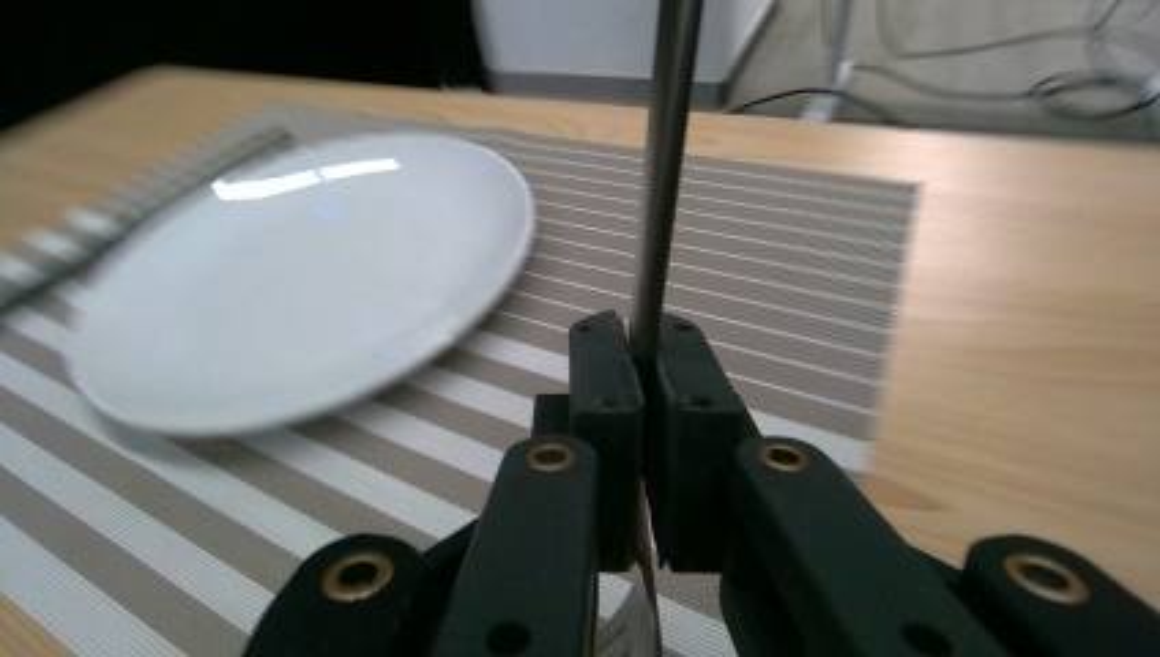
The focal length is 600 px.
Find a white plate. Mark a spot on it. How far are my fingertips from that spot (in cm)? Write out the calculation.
Where the fingertips would meet: pixel (625, 373), depth ≈ 11.2 cm
White plate: pixel (302, 275), depth ≈ 27.6 cm
Ahead = object depth - fingertip depth = 27.6 - 11.2 = 16.4 cm
Right of the fingertips ≈ -13.8 cm
Down from the fingertips ≈ -3.4 cm
Total distance = √(ahead² + right² + down²) = √(16.4² + (-13.8)² + (-3.4)²) = 21.7 cm
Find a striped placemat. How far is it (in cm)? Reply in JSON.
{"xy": [767, 261], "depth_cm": 24.7}
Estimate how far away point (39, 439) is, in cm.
22.8
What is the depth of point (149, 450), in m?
0.22
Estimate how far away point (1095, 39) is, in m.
1.62
